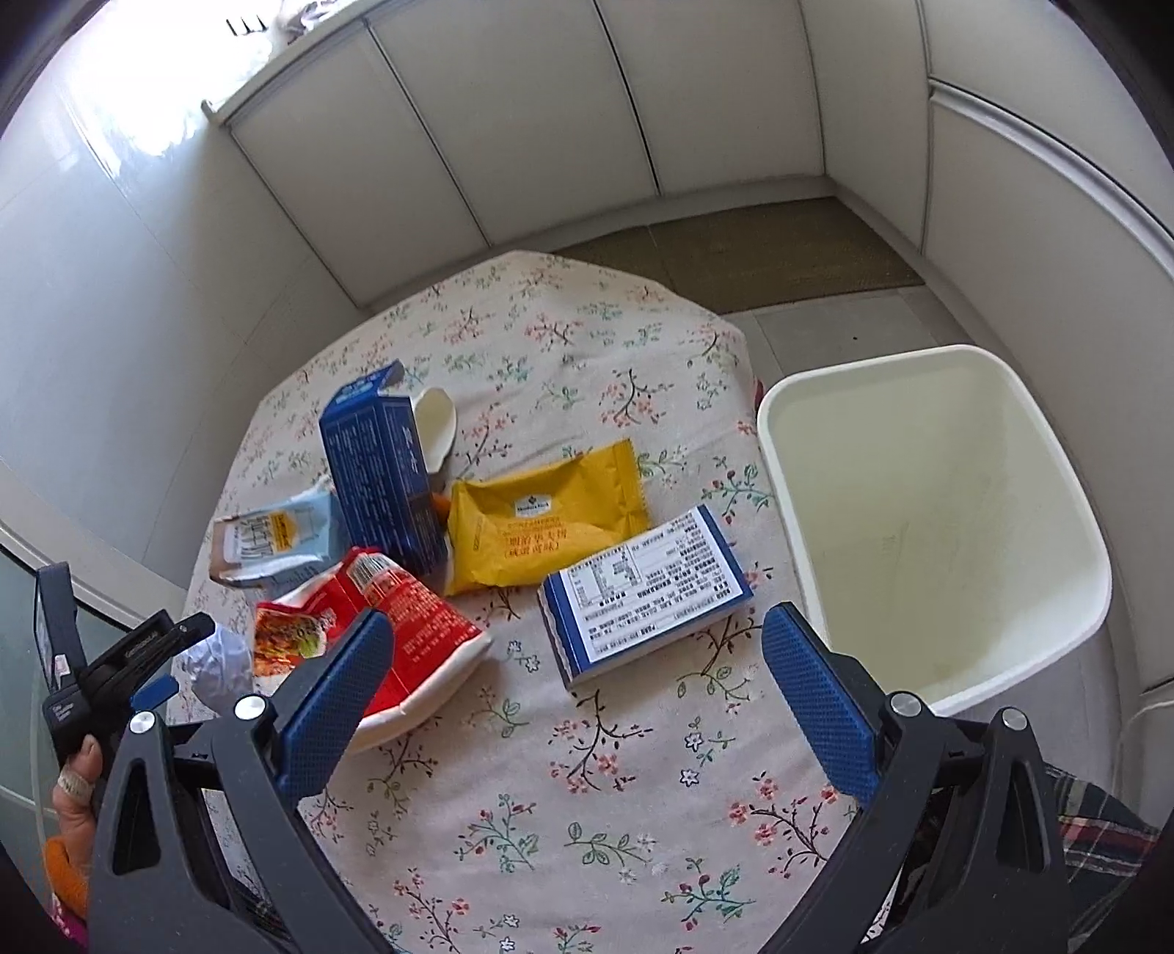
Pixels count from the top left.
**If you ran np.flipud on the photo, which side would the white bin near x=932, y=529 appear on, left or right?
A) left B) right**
B) right

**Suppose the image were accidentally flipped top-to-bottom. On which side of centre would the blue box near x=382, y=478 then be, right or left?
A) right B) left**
B) left

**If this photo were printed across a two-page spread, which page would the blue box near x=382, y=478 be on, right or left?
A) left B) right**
A) left

